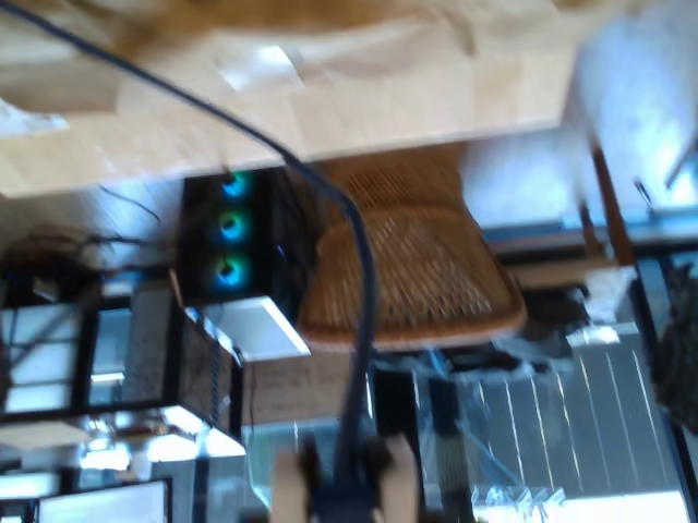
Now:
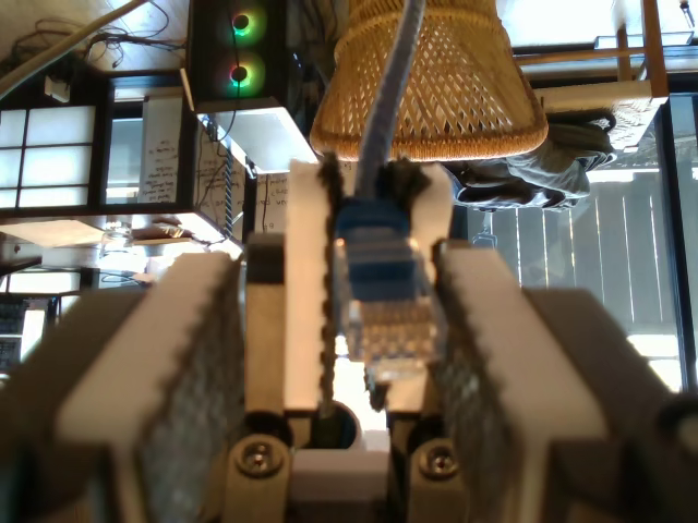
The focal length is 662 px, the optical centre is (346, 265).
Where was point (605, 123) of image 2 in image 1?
[579, 294]
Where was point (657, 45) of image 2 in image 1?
[618, 222]
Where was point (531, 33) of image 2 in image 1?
[500, 215]
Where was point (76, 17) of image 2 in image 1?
[69, 223]
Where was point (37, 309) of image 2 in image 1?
[13, 516]
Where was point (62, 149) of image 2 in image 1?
[48, 346]
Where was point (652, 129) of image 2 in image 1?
[625, 293]
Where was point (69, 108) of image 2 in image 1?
[57, 305]
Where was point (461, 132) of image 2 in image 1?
[443, 316]
